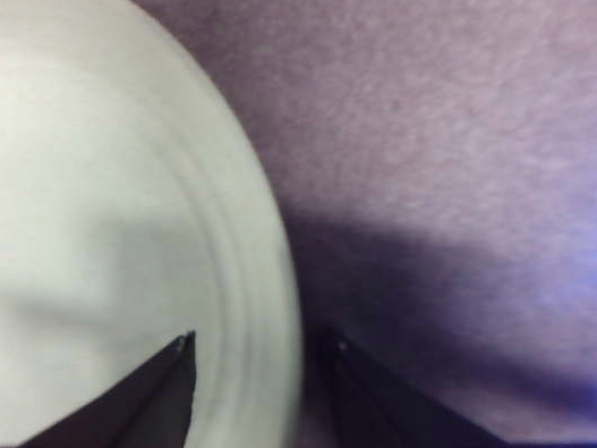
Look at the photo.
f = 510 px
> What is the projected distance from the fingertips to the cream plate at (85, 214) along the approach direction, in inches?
0.9
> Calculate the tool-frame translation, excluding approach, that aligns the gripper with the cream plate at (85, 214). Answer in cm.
4.9 to the left, 2.9 up
